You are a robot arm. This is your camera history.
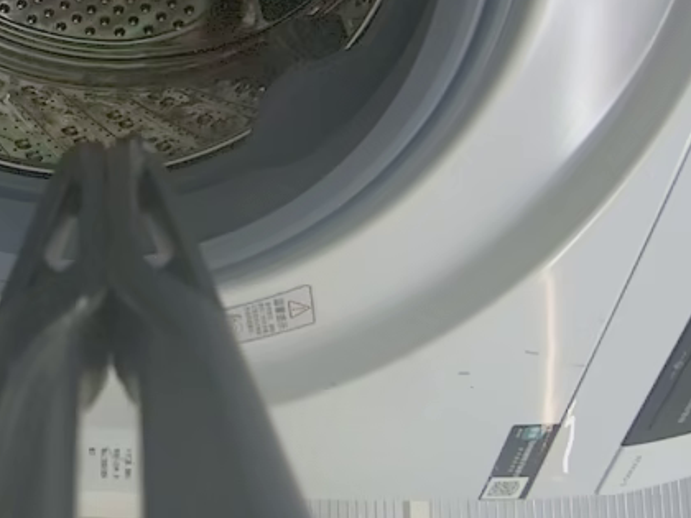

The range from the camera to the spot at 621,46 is 14 in.
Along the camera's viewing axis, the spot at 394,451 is 18 in out.
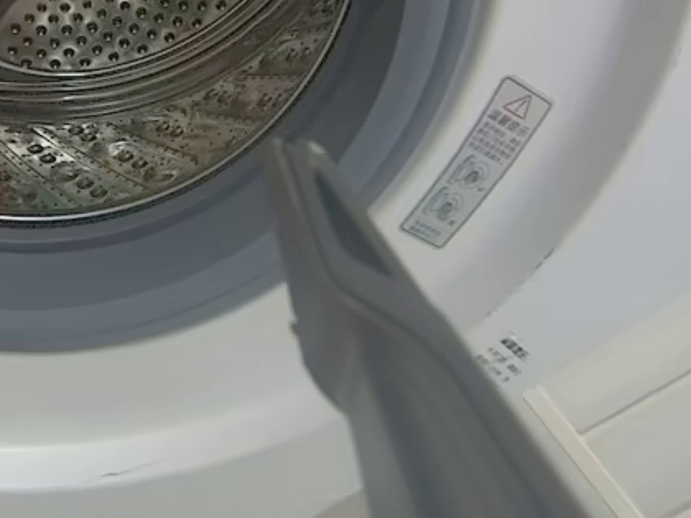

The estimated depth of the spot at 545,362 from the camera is 17 in.
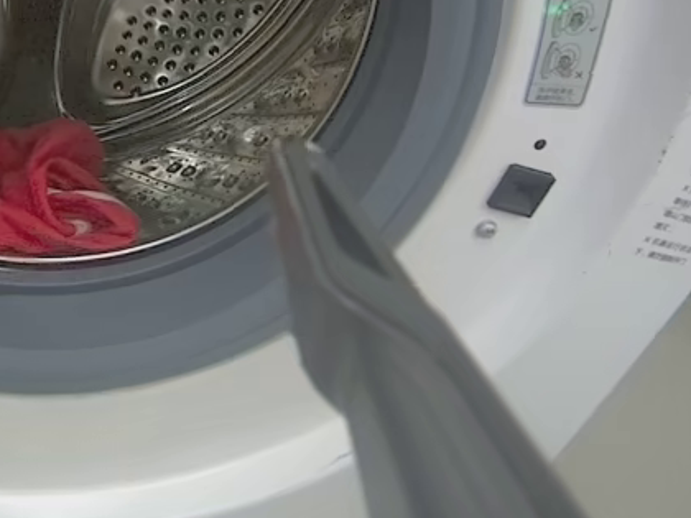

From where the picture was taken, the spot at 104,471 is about 17 in away.
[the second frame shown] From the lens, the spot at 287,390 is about 17 in away.
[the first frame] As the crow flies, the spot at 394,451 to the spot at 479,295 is 4 in.
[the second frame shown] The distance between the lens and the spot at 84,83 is 27 in.
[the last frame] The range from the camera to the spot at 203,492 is 17 in.
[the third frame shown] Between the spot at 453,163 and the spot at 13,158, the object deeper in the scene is the spot at 13,158.
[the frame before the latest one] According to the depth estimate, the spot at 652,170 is 15 in from the camera.
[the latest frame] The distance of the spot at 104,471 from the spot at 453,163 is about 9 in.
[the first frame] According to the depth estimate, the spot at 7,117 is 25 in from the camera.
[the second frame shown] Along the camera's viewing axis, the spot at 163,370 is 16 in out.
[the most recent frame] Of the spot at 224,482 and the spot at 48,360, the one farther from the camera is the spot at 224,482.
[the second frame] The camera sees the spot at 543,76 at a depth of 14 in.
